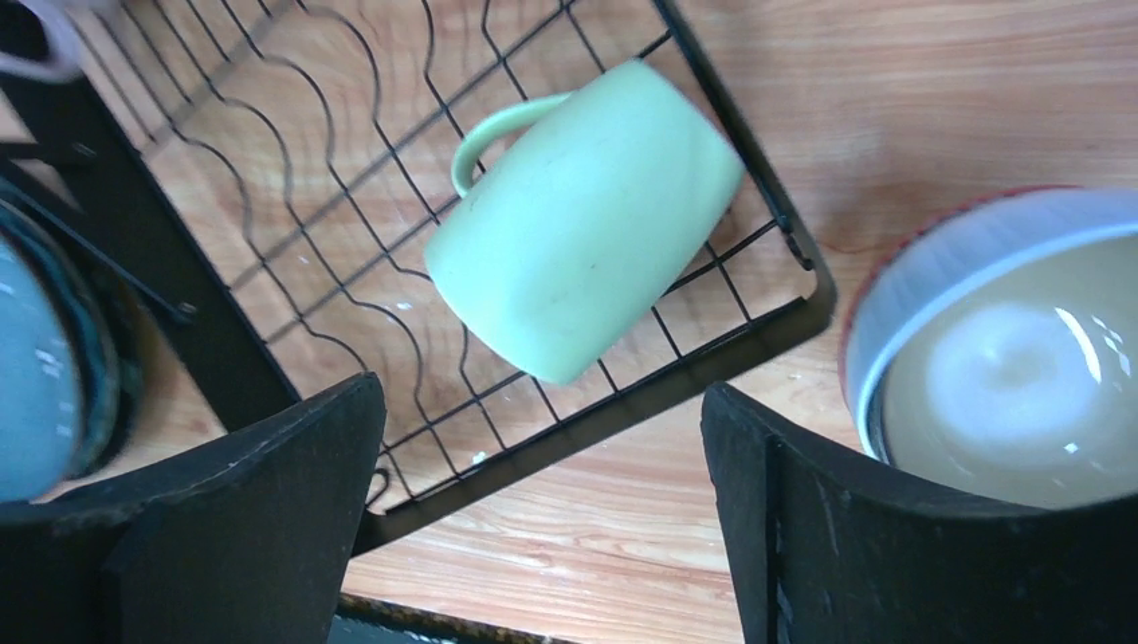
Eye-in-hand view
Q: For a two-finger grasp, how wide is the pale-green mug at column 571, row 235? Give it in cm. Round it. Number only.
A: 10
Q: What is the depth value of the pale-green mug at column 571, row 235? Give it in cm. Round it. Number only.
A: 19
